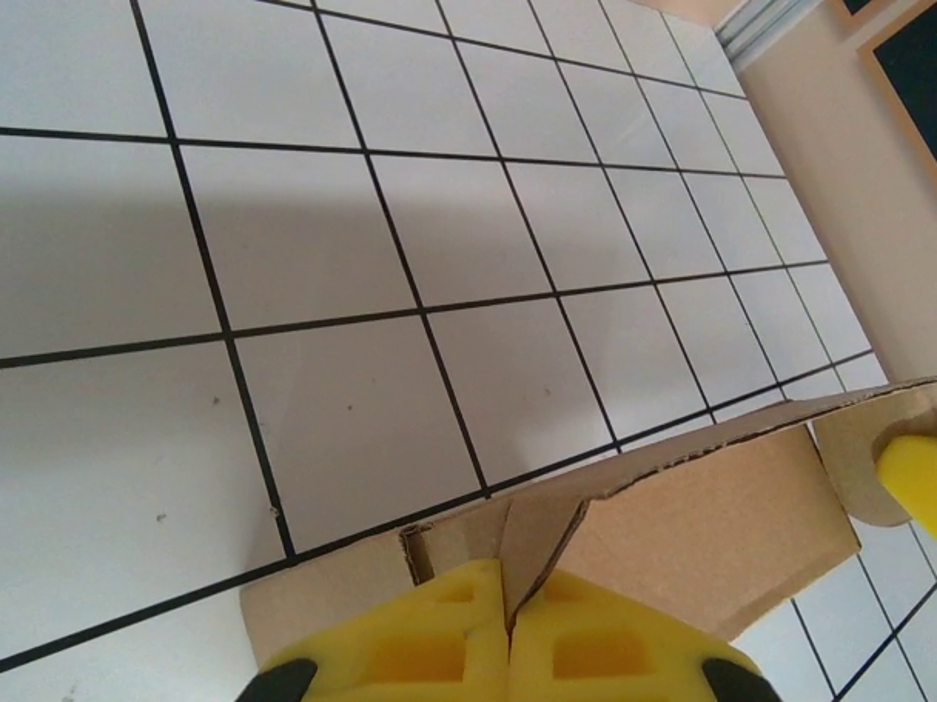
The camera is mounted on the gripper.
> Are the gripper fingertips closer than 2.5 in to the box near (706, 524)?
no
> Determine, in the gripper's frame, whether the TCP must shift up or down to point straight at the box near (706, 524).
down
